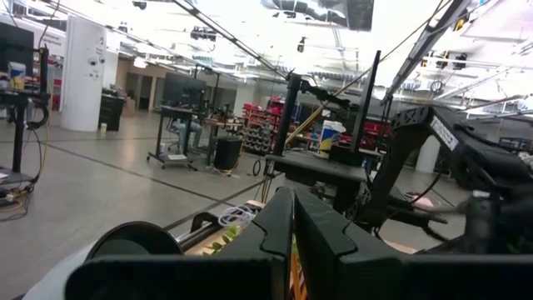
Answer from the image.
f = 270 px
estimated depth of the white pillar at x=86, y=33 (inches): 158
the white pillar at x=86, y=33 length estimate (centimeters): 166
